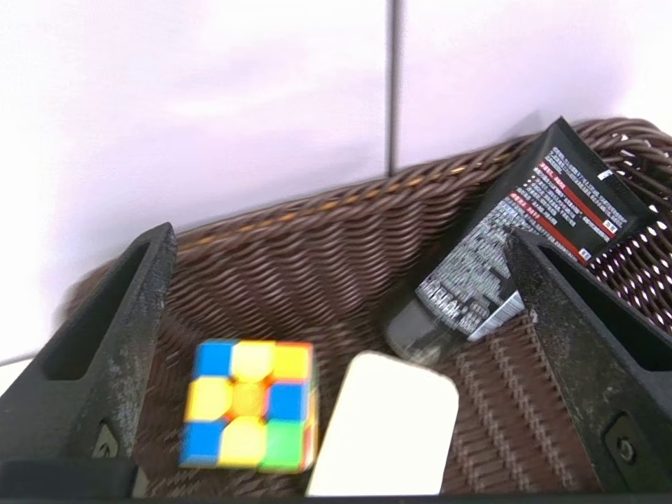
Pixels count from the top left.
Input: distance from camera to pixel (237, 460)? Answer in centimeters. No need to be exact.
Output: The depth is 20 centimeters.
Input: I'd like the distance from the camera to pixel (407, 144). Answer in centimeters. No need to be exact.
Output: Looks like 20 centimeters.
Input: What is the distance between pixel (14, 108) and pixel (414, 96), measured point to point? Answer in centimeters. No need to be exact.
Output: Close to 14 centimeters.
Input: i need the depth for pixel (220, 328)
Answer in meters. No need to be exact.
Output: About 0.27 meters.
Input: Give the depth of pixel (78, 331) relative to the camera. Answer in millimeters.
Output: It's about 81 millimeters away.
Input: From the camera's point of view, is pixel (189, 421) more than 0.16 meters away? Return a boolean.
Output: True
